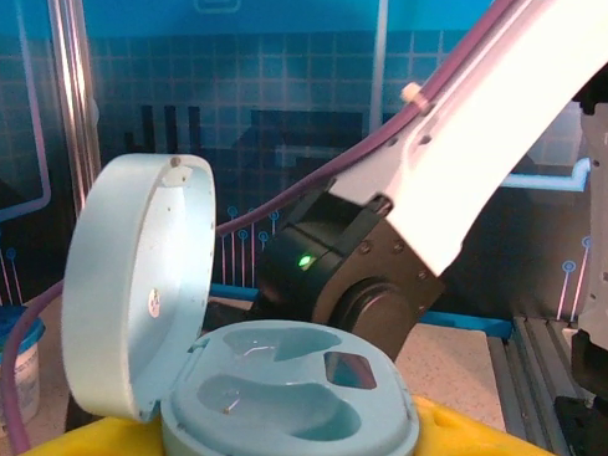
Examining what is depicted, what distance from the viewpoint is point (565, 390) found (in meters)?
0.563

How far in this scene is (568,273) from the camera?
0.714 meters

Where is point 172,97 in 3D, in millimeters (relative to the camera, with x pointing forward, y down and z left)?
(787, -212, 215)

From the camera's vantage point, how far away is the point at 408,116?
24.7 cm

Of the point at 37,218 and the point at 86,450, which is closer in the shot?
the point at 86,450

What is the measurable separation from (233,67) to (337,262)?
615 mm

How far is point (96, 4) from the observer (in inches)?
30.34

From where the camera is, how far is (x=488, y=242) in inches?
28.66

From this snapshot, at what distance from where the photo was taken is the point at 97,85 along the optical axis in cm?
81.0

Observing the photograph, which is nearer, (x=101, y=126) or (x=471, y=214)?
(x=471, y=214)

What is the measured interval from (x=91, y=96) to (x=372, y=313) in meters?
0.769

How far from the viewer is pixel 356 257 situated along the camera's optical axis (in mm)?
208

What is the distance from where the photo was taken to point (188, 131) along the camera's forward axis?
0.796 metres

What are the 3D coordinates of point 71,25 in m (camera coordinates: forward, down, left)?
(0.770, -0.325, 0.373)

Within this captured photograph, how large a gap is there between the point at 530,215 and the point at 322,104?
34.0 cm

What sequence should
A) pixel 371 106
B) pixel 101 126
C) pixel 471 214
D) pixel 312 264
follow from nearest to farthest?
pixel 312 264
pixel 471 214
pixel 371 106
pixel 101 126

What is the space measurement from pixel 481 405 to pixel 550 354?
169mm
